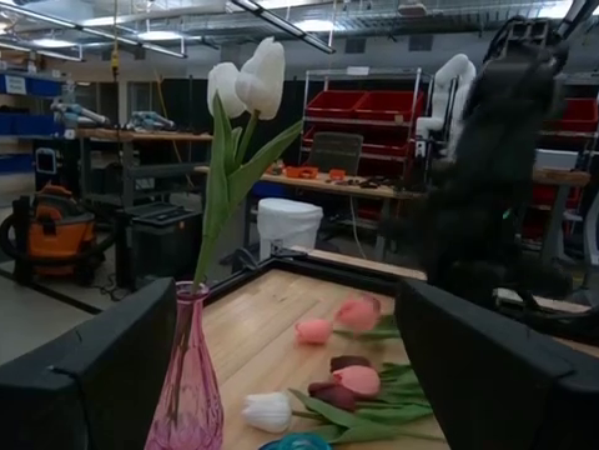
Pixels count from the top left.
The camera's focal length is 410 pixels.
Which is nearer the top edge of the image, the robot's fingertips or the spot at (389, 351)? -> The robot's fingertips.
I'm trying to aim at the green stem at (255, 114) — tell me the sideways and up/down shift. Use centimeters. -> Left: 1.1 centimetres / up: 3.6 centimetres.
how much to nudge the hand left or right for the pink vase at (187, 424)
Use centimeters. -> Left: 6.7 centimetres.
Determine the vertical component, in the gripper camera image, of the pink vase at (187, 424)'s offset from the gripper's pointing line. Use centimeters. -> Down: 21.1 centimetres.
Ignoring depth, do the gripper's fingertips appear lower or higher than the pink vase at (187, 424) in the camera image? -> Higher.
